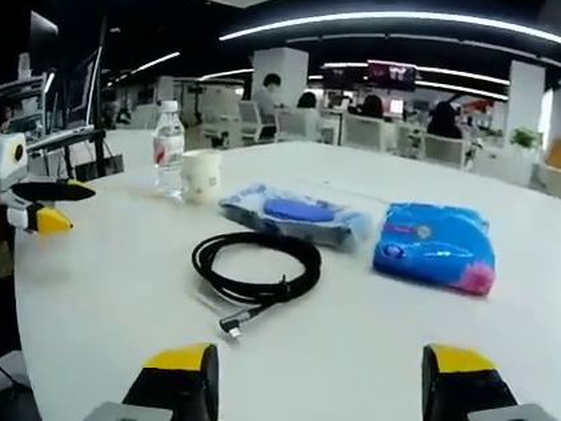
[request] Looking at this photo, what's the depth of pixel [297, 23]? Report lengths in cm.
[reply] 407.9 centimetres
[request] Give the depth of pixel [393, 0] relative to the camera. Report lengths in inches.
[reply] 118.8 inches
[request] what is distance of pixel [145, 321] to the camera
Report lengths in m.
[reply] 0.212 metres
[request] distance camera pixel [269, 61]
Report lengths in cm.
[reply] 512.2 centimetres
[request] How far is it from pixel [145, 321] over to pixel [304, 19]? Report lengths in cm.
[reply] 499.0 centimetres
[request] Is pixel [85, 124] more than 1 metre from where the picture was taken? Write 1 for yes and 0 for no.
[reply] 0
